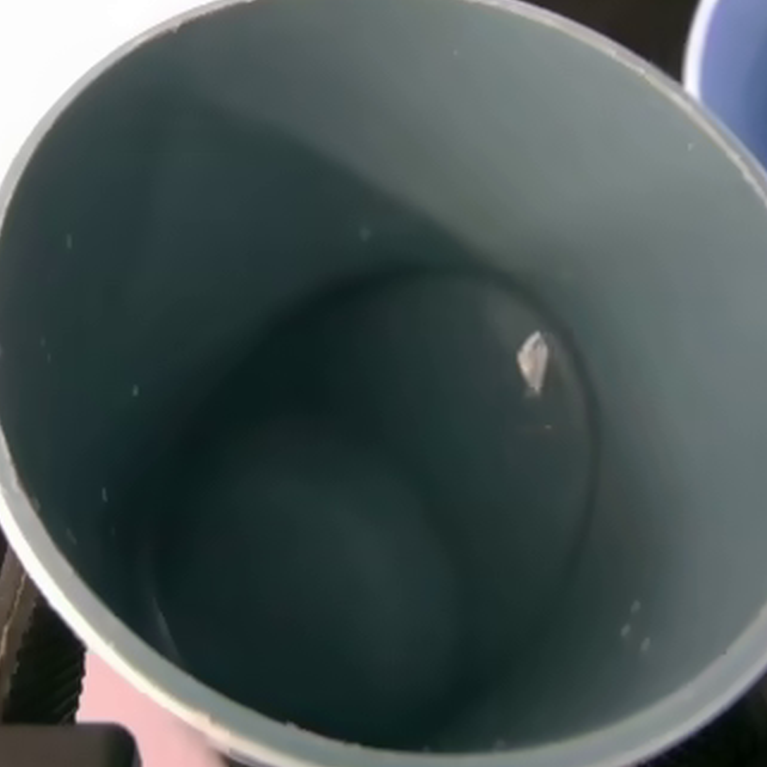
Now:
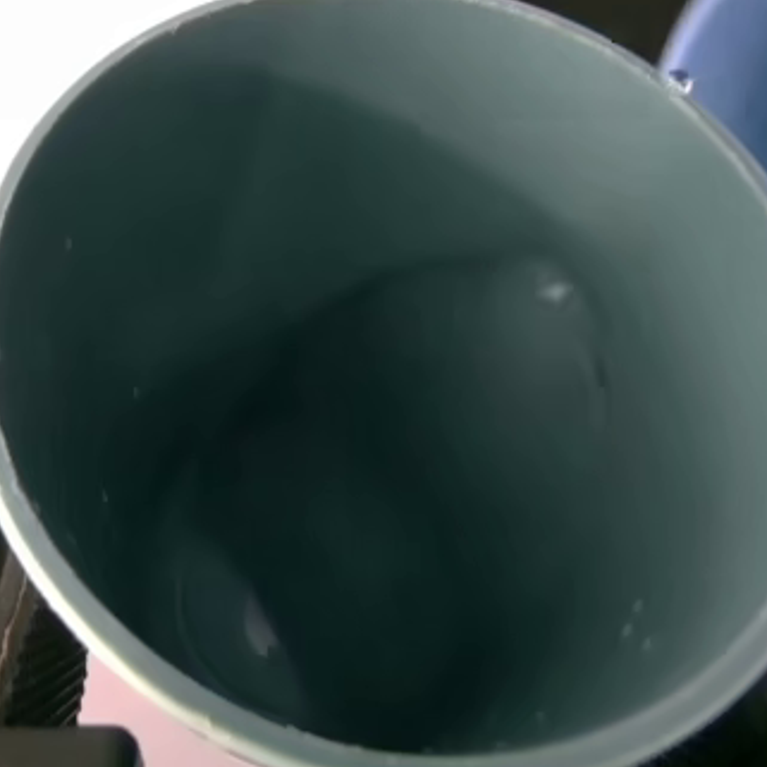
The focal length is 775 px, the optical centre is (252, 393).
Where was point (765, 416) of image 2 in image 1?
on the gripper
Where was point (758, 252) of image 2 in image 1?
on the gripper
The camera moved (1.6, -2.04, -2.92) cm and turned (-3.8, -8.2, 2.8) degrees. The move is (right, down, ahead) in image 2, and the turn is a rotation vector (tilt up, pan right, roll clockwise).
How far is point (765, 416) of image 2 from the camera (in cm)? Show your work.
Same point in image 1: it moves with the camera, so can't triangulate
Estimated depth ≈ 7.0 cm
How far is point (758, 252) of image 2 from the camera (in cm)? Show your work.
Same point in image 1: it moves with the camera, so can't triangulate
Estimated depth ≈ 7.0 cm
